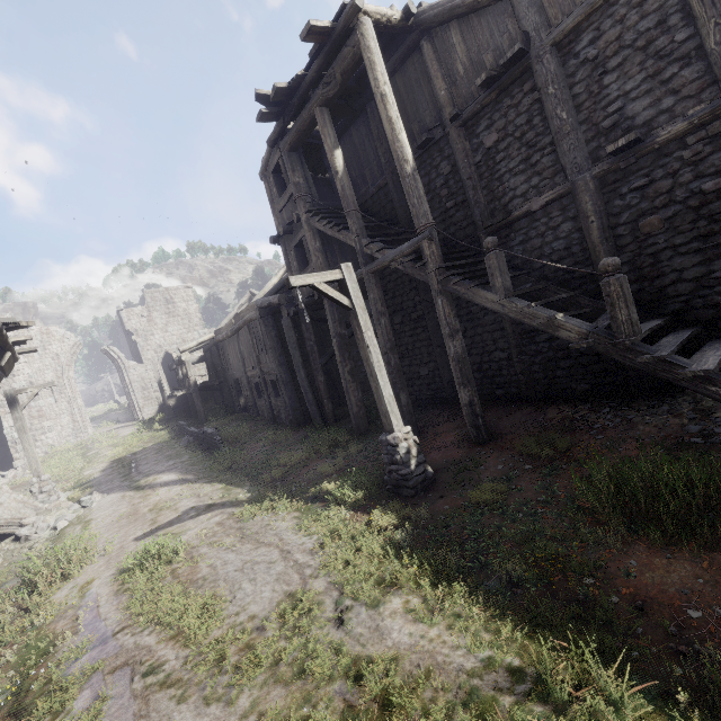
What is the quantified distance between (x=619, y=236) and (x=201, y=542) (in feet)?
35.0

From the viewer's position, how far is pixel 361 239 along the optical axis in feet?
33.4

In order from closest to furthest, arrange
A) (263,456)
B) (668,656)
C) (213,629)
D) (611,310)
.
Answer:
(668,656) < (213,629) < (611,310) < (263,456)

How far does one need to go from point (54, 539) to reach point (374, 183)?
14.6m

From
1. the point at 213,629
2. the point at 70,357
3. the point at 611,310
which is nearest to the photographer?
the point at 213,629

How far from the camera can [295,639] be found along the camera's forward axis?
13.8 feet

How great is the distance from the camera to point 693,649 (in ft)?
10.0

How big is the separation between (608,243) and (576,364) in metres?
2.74

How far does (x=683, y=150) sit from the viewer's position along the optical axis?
629 centimetres

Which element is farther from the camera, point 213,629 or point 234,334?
point 234,334

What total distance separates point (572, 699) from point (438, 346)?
30.6ft

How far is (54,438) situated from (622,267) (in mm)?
35358

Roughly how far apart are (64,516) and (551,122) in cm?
1728

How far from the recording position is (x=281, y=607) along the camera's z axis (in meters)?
4.84

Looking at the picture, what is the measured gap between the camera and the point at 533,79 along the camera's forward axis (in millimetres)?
7844

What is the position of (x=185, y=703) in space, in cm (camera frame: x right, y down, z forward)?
(-189, 371, 390)

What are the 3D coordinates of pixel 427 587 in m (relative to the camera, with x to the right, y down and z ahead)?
(0.82, 2.77, 4.41)

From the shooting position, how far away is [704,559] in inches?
152

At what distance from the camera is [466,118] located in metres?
9.12

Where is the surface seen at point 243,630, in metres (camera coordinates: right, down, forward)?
(-1.53, 3.55, 4.74)

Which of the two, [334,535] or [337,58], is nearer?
[334,535]

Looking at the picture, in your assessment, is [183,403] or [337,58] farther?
[183,403]

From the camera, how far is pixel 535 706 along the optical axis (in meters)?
2.88
